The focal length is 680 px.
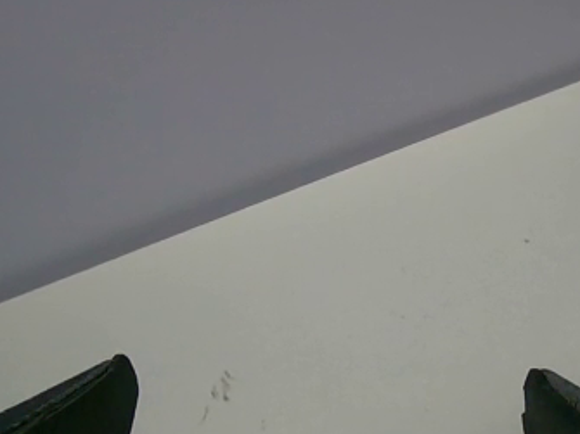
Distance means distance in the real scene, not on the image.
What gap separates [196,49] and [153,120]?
2.73 inches

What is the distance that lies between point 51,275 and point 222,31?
0.931ft

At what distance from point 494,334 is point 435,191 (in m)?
0.15

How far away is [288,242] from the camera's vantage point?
22.12 inches

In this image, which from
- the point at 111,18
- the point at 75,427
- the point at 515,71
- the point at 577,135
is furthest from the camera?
the point at 515,71

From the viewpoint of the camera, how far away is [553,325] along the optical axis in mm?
430

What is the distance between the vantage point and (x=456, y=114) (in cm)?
61.0

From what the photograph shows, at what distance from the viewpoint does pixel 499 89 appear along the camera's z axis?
601mm

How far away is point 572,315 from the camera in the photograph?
1.414ft

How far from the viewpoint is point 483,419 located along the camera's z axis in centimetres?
40.1

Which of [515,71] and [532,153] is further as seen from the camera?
[515,71]

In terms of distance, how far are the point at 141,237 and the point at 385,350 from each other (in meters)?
0.28

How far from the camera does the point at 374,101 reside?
1.924ft

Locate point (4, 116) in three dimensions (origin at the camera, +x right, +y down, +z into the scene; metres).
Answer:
(-0.210, -0.072, 0.534)

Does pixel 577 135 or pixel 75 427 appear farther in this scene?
pixel 577 135

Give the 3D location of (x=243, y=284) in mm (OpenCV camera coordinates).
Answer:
(-37, 55, 546)

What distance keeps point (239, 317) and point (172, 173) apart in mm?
148

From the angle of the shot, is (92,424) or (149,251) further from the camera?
(149,251)

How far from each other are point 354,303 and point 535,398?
36.6 cm

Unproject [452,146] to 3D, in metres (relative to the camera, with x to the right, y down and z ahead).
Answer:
(0.139, -0.060, 0.578)

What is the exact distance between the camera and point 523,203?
20.11 inches

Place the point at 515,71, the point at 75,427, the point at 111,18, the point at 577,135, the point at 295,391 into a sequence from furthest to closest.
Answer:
1. the point at 515,71
2. the point at 577,135
3. the point at 111,18
4. the point at 295,391
5. the point at 75,427

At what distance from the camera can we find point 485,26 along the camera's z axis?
559 mm
